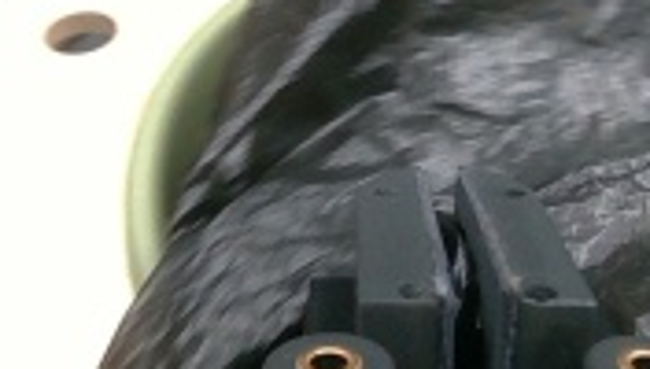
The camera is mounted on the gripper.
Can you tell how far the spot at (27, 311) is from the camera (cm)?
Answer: 39.0 centimeters or so.
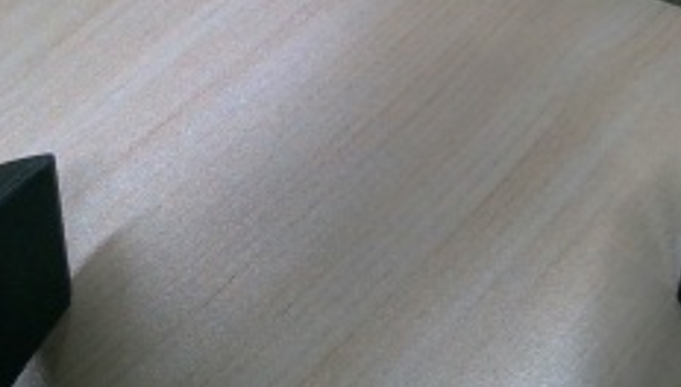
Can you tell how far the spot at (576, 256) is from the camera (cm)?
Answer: 10.3 centimeters or so.
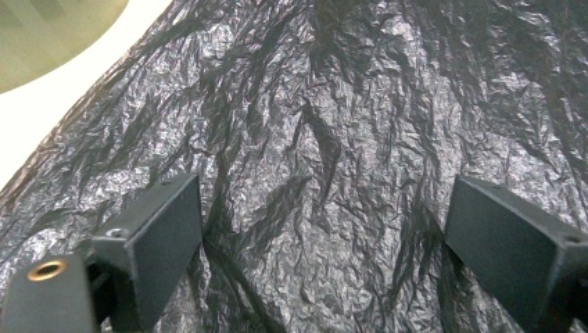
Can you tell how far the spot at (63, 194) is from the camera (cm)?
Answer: 11.5 centimeters or so.
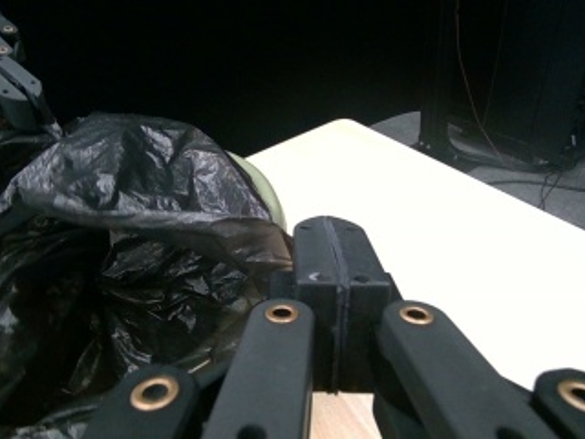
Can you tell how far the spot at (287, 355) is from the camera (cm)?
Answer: 6.1 centimeters or so.
